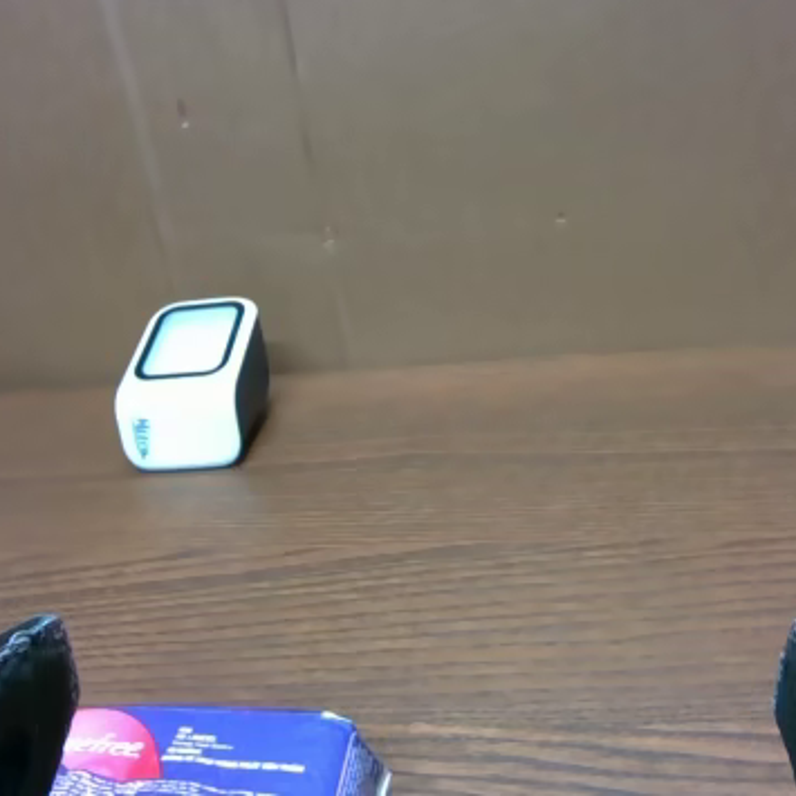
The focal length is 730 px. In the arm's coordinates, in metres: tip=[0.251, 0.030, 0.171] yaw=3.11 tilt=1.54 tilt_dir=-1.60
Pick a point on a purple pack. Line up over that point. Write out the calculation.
Purple pack: at (216, 750)
Spot straight below the gripper: below the image
Error right in the image ≈ -0.083 m
Error up in the image ≈ 0.086 m
Image right, in the arm's axes = (cos(yaw), sin(yaw)) = (cos(3.11), sin(3.11)) = (-1.000, 0.032)
Image up, in the arm's axes = (-sin(yaw), cos(yaw)) = (-0.032, -1.000)
Move = error right * image right + error up * image up = -0.083 * (-1.000, 0.032) + 0.086 * (-0.032, -1.000) = (0.080, -0.089) m
Goal = tip + move = (0.251, 0.030) + (0.080, -0.089) = (0.331, -0.059) m
Distance to move = sqrt(0.080^2 + (-0.089)^2) = 0.120 m
Lined up already (within 0.02 m)? 0.120 >= 0.02, so no
